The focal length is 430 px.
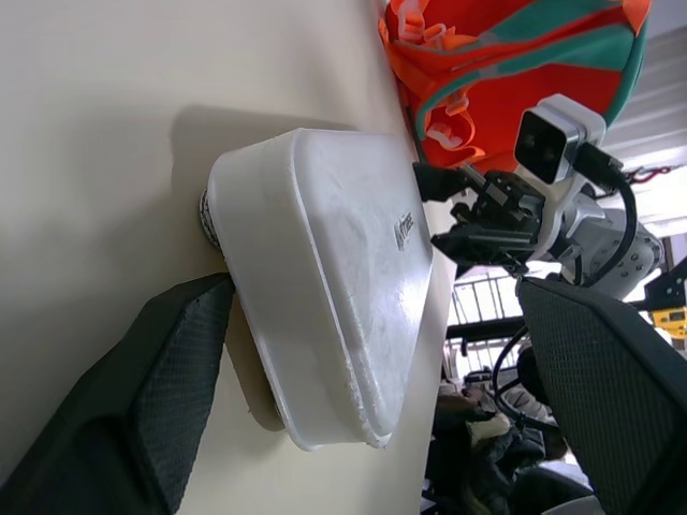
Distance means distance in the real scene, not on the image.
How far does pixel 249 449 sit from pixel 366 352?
0.039 metres

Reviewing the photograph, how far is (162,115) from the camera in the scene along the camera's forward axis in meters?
0.095

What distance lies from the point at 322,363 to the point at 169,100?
0.070 metres

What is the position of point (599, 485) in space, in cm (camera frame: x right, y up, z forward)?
(4.3, -3.8, 7.0)

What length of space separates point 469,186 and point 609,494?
0.268 m

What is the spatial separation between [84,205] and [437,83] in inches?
14.71

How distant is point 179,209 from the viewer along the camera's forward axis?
96 mm

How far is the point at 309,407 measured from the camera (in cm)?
9.6

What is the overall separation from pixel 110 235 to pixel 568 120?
0.272 meters

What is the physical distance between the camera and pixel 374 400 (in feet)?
0.311

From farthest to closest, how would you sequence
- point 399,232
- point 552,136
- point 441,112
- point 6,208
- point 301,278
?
1. point 441,112
2. point 552,136
3. point 399,232
4. point 301,278
5. point 6,208

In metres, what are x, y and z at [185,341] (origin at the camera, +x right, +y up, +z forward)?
(-0.026, -0.014, 0.070)

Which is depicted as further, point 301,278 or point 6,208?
point 301,278

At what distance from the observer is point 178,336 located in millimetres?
67

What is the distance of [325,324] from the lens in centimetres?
8.9

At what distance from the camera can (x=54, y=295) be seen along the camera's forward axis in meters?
0.069

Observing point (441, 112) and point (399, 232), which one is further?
point (441, 112)

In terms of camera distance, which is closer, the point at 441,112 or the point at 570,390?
the point at 570,390

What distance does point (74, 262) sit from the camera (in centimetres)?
7.3

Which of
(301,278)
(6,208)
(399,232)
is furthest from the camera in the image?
(399,232)

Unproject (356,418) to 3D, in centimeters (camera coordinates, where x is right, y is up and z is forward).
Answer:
(0.3, -3.6, 9.4)

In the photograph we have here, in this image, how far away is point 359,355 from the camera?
92 millimetres

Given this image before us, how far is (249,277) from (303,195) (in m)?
0.021
